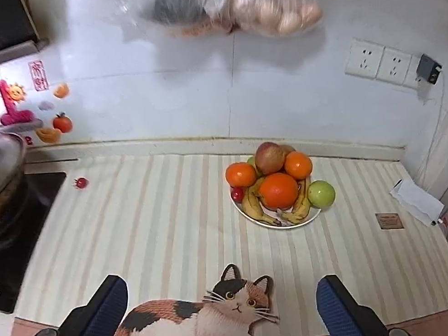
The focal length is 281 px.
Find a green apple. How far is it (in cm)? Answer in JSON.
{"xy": [320, 193], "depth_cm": 53.5}
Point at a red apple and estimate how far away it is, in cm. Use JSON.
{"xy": [268, 157], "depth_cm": 54.5}
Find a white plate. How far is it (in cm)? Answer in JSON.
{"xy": [309, 219], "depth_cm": 53.8}
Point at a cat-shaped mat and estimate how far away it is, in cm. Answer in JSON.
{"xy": [199, 320], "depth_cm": 42.9}
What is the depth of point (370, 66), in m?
0.532
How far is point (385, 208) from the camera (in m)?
0.604
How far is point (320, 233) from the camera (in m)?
0.555
